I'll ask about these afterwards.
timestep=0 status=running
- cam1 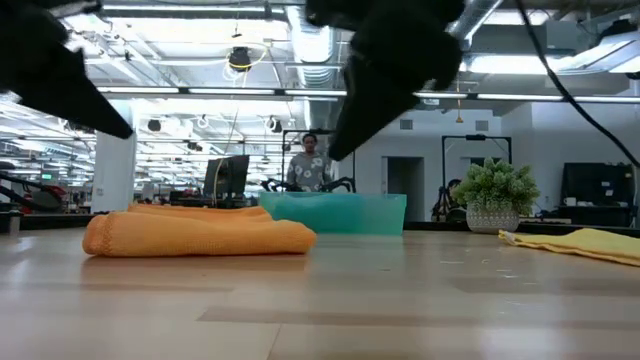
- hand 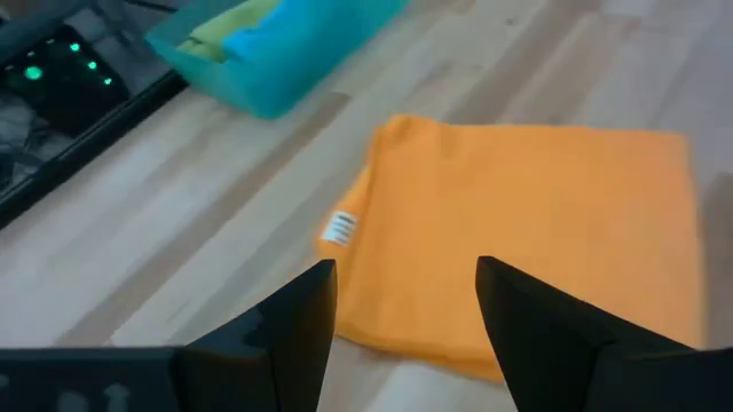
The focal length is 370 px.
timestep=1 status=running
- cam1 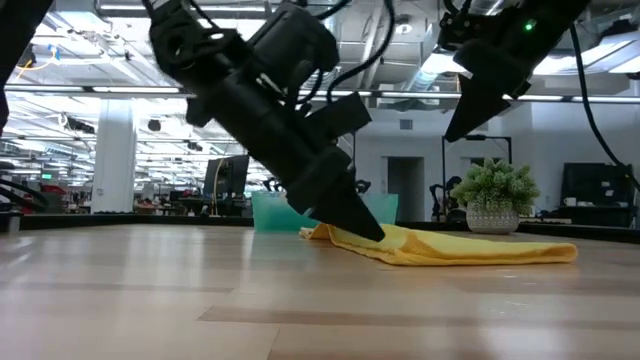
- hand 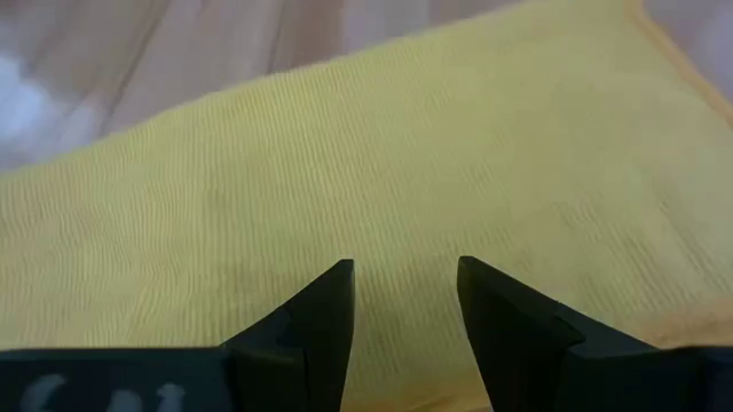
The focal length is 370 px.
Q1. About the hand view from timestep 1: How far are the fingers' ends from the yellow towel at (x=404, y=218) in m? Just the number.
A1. 0.025

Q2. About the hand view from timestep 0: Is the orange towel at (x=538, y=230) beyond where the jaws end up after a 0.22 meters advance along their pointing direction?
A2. no

